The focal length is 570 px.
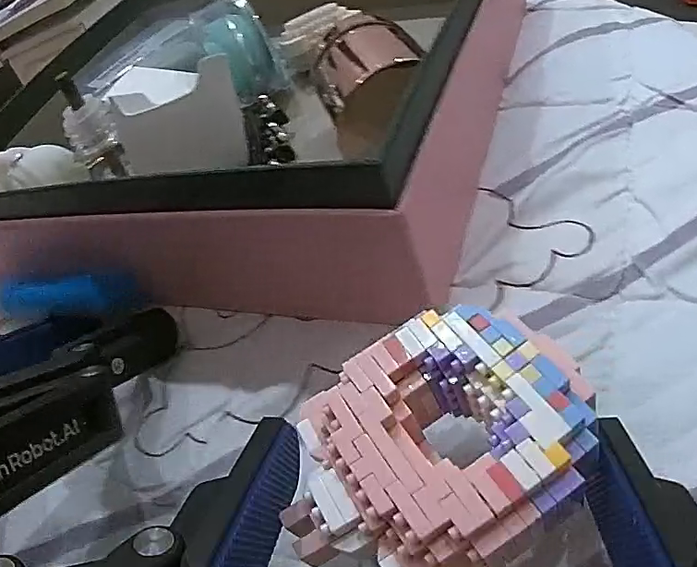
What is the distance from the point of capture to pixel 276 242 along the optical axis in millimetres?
158

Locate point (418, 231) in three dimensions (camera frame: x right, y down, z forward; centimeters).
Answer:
(1.8, -1.3, 14.5)

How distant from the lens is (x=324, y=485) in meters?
0.10

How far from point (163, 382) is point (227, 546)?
0.12 meters

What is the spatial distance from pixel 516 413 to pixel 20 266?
0.766ft

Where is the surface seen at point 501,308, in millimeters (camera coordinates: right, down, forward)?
(44, 7, 159)

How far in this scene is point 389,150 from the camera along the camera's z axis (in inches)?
5.14

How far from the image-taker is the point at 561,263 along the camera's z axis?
0.532ft

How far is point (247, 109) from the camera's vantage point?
0.23m

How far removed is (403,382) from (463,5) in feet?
0.46

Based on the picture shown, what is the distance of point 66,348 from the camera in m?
0.17

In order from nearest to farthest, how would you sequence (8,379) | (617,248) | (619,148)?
(8,379) < (617,248) < (619,148)

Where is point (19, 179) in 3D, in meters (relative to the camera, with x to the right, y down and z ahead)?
(-0.150, -0.046, 0.223)

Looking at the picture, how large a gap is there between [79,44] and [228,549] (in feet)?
1.22

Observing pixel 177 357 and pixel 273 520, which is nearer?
pixel 273 520

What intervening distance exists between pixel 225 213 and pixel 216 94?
77 mm

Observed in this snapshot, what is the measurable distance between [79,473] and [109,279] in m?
0.07

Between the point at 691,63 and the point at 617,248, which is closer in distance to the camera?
the point at 617,248

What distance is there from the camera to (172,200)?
0.16 m

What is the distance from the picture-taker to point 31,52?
1.05 m

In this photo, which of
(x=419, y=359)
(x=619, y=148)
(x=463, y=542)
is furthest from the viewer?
(x=619, y=148)

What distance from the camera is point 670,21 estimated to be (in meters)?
0.24
